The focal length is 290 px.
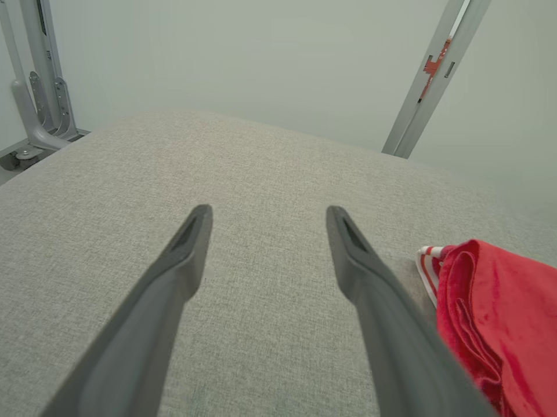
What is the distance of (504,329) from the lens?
188 mm

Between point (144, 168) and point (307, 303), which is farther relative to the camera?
point (144, 168)

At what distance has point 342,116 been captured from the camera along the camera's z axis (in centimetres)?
73.9

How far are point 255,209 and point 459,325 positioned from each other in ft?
0.61

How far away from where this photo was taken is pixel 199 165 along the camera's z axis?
12.78 inches

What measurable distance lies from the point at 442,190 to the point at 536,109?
0.51 m

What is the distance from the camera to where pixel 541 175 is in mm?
742

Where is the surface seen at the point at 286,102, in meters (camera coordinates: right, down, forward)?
(0.023, -0.282, 0.740)

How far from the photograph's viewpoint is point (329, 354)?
19.2 centimetres

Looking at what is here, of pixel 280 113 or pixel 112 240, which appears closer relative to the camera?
pixel 112 240

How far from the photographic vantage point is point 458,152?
2.442 ft

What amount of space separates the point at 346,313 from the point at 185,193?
0.606 feet

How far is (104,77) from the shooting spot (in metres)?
0.77

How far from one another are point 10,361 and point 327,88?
735mm

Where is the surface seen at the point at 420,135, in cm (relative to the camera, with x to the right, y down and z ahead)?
(36.7, -18.9, 74.1)

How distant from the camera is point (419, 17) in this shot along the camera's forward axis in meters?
0.59

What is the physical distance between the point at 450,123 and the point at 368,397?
0.73m

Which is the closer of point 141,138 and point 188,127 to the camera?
point 141,138

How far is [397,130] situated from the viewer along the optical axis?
0.74 m

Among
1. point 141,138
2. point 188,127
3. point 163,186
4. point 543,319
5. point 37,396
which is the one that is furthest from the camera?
point 188,127

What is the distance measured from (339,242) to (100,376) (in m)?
0.07

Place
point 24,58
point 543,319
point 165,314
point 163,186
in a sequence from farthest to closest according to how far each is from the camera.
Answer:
point 24,58 → point 163,186 → point 543,319 → point 165,314

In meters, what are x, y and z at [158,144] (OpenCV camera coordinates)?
(-0.155, -0.083, 0.353)
